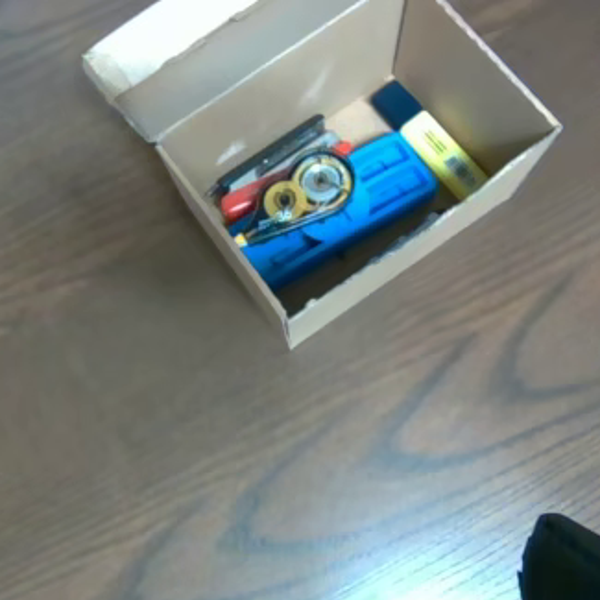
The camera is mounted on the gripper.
How far does the TCP still need to travel forward to reach the level of the blue magnetic whiteboard duster? No need to be exact.
=> 14 inches
Sideways, where's the blue magnetic whiteboard duster compared to the fingertips? No need to be exact.
=> right by 4 inches
